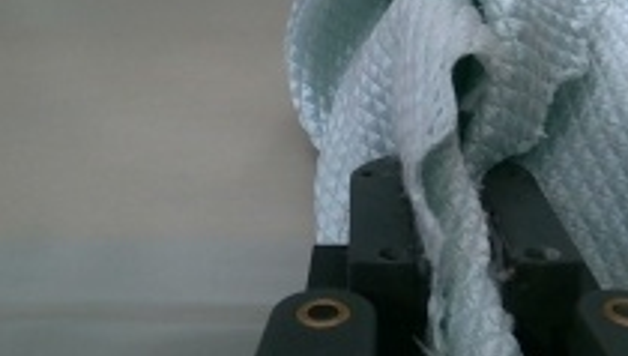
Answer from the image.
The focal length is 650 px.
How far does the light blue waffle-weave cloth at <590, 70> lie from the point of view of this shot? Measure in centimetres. 10 cm
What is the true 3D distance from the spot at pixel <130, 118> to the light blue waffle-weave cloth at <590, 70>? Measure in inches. 5 in
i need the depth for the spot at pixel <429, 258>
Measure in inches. 3 in
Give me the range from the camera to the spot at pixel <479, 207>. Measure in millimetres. 84 mm
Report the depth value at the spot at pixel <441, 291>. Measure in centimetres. 8 cm
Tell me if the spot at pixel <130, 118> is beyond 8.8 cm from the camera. yes
